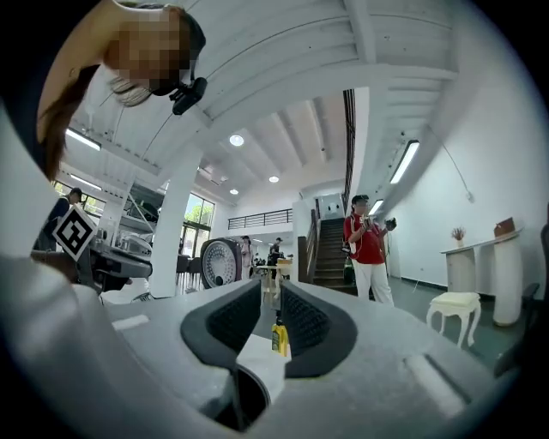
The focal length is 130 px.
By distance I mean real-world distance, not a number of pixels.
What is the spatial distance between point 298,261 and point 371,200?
3.037 m

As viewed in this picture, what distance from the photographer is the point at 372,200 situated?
3325mm

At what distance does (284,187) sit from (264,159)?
6.104 feet

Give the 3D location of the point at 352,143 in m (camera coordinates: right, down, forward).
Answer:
(1.929, -1.717, 2.544)

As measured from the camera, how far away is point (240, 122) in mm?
1295

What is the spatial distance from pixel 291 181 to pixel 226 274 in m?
6.943

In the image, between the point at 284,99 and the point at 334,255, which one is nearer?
the point at 284,99

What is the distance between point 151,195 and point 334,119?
242.60 inches

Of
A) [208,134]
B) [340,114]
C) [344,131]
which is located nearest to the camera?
[208,134]

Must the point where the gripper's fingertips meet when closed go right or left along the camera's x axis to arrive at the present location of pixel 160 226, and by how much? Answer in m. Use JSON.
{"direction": "left", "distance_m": 1.208}

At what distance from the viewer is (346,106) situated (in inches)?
77.12

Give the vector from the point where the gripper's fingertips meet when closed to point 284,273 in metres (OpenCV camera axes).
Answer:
(0.277, 1.122, 2.389)

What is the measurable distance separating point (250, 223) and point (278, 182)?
290.4cm

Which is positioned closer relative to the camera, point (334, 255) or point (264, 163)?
point (334, 255)

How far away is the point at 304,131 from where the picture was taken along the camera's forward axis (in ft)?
16.332

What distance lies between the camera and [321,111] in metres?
3.966

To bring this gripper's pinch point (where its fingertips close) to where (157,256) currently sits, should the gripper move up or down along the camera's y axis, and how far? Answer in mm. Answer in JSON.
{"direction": "down", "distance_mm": 382}

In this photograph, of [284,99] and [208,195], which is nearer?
[284,99]

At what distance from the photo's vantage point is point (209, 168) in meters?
5.920

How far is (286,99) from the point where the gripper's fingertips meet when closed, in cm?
157.8

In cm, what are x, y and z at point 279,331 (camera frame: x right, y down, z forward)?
(2.8, 40.6, 36.2)

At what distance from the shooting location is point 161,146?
1.760m

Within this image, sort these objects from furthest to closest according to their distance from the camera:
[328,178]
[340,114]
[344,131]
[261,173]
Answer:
[261,173] → [328,178] → [344,131] → [340,114]

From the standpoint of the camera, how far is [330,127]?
4.516 meters

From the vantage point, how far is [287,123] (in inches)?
181.57

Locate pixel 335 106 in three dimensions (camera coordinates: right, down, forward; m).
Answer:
(2.391, -4.028, 3.626)

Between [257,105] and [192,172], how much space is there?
1.187m
